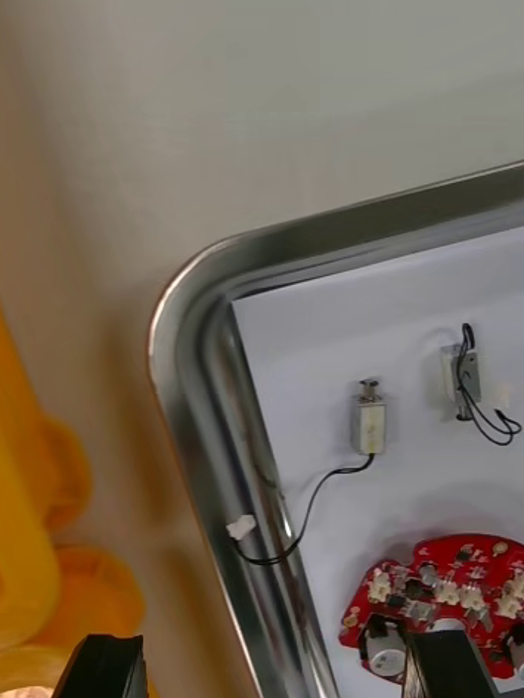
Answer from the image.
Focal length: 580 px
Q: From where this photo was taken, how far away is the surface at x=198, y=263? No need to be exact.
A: Around 0.18 m
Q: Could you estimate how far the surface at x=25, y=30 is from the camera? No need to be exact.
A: Around 0.19 m
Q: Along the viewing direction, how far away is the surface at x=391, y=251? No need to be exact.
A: Around 0.20 m
